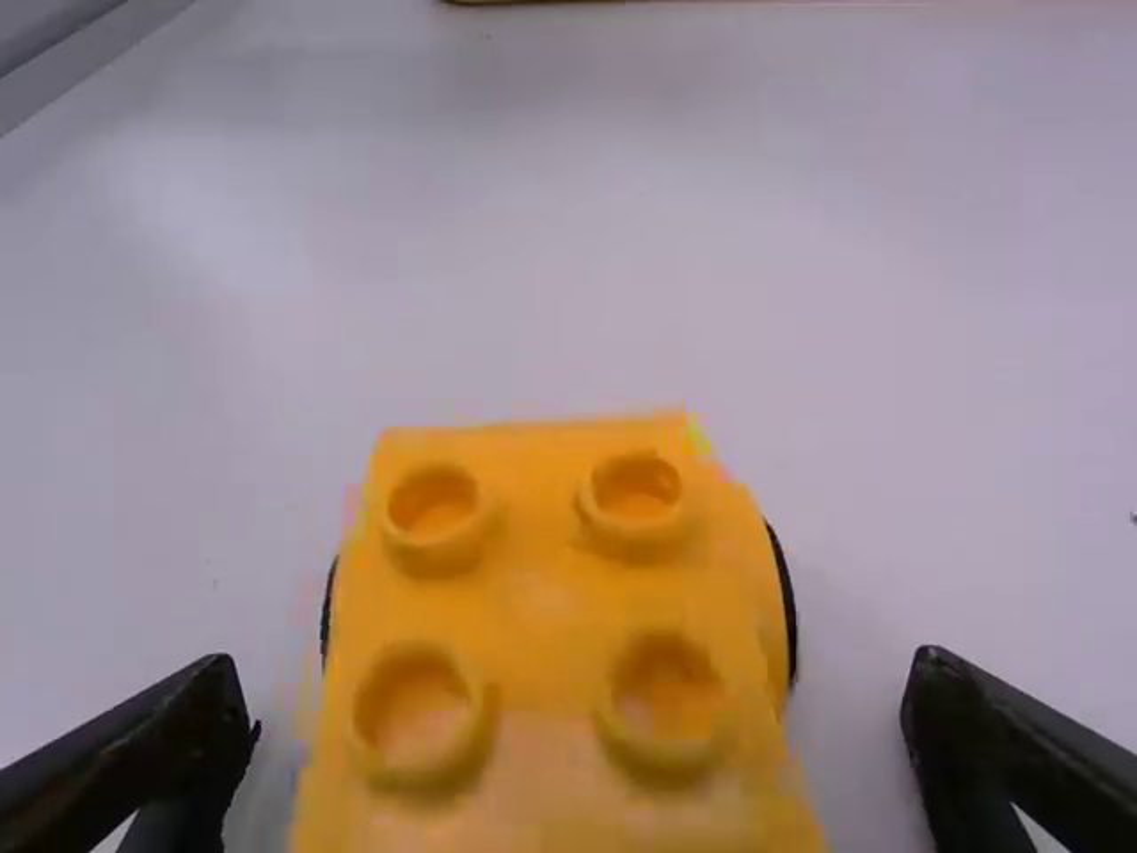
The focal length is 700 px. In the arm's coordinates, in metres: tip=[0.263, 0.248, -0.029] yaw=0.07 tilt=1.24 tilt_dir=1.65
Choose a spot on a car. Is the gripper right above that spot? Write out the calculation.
Car: at (542, 606)
Where the gripper would land: (575, 690)
Error right in the picture ~ -0.002 m
Error up in the picture ~ -0.004 m
Picture right, in the arm's axes = (cos(yaw), sin(yaw)) = (cos(0.07), sin(0.07)) = (0.998, 0.070)
Picture up, in the arm's axes = (-sin(yaw), cos(yaw)) = (-0.070, 0.998)
Move = error right * picture right + error up * picture up = -0.002 * (0.998, 0.070) + (-0.004) * (-0.070, 0.998) = (-0.002, -0.004) m
Target = tip + move = (0.263, 0.248) + (-0.002, -0.004) = (0.261, 0.244) m
Length of the move = sqrt((-0.002)**2 + (-0.004)**2) = 0.004 m
Lined up (within 0.02 m)? 0.004 < 0.02, so yes
